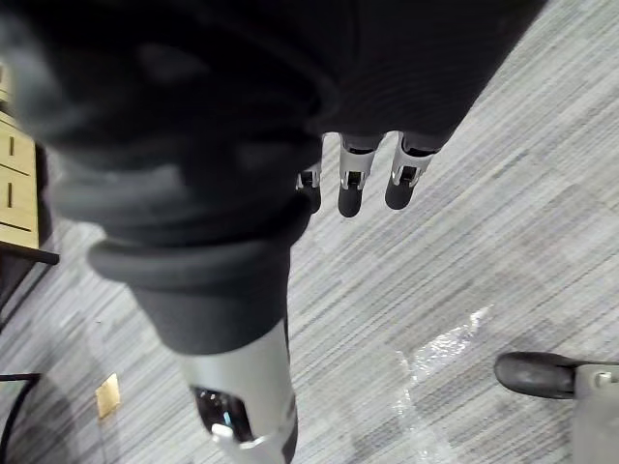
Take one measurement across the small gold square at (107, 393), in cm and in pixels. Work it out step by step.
True span ≈ 11.5 cm
Opposite edges: (106, 380), (110, 413)
Span in the image = √((110 - 106)² + (413 - 380)²) = 33 px
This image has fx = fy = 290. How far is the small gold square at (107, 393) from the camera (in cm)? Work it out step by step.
Distance from the camera = focal length · true span / span in the image = 290 · 11.5 / 33 = 101.1 cm
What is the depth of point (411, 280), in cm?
60.3
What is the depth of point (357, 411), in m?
0.600
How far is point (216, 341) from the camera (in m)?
0.073
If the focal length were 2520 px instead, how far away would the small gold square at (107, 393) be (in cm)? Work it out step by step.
Distance from the camera = focal length · true span / span in the image = 2520 · 11.5 / 33 = 878.2 cm
